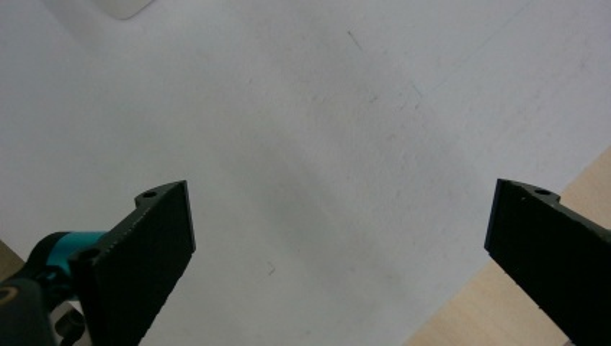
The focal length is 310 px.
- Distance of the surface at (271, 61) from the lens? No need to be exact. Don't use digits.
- one hundred ninety-three millimetres
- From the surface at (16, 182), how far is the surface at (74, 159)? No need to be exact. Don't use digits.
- thirty-three millimetres
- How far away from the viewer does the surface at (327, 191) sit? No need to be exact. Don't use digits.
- two hundred one millimetres
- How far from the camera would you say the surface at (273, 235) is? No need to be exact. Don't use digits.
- one hundred ninety-seven millimetres
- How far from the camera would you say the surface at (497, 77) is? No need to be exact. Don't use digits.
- two hundred sixteen millimetres
